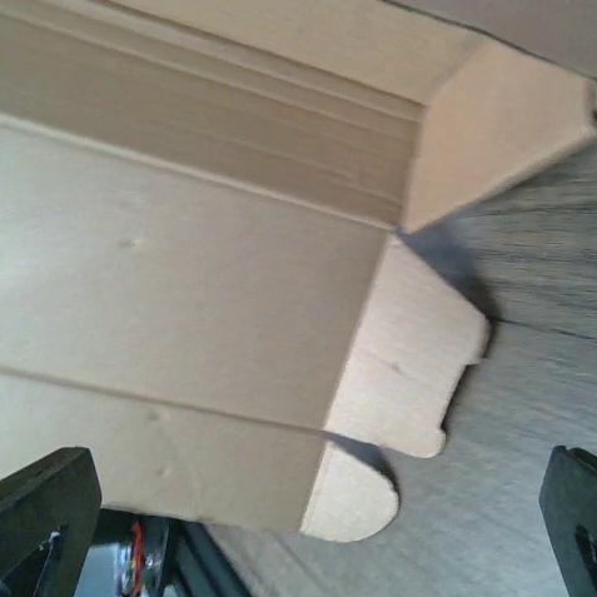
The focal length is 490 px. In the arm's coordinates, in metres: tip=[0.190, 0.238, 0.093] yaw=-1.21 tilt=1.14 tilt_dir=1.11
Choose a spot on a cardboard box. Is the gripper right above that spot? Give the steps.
Cardboard box: at (167, 188)
Spot straight below the gripper: (562, 467)
Gap right in the picture ≈ -0.066 m
Gap up in the picture ≈ 0.089 m
Picture right, in the arm's axes = (cos(yaw), sin(yaw)) = (cos(-1.21), sin(-1.21)) = (0.353, -0.936)
Picture up, in the arm's axes = (-sin(yaw), cos(yaw)) = (0.936, 0.353)
Move = gap right × picture right + gap up × picture up = -0.066 × (0.353, -0.936) + 0.089 × (0.936, 0.353) = (0.060, 0.093) m
Goal = tip + move = (0.190, 0.238) + (0.060, 0.093) = (0.250, 0.331) m
Distance to move = √(0.060² + 0.093²) = 0.111 m
Lined up (within 0.02 m)? 0.111 ≥ 0.02, so no
